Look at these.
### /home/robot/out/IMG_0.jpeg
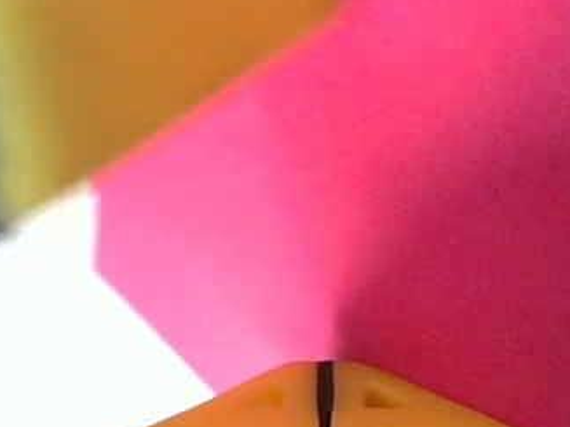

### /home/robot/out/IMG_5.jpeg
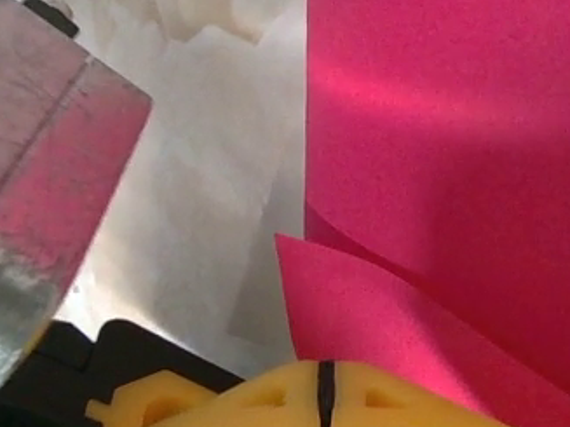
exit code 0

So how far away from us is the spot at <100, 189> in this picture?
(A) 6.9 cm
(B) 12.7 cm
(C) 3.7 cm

A

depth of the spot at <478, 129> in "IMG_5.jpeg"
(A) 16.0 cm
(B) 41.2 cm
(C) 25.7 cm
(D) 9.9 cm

D

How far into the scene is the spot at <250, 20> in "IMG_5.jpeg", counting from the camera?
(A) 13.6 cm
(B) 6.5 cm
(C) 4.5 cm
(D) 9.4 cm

A

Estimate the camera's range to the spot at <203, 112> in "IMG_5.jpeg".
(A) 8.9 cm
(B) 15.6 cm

B

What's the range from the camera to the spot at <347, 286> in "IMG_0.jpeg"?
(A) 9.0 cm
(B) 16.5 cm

A

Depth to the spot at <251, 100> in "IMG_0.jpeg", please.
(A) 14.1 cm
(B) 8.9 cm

B

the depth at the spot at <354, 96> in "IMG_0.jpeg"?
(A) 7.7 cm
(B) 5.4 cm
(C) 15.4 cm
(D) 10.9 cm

A

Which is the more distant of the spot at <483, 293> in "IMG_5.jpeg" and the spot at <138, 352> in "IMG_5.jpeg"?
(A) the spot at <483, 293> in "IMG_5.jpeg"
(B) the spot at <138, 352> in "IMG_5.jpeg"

B

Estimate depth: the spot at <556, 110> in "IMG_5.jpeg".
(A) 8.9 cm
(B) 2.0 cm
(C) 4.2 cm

A

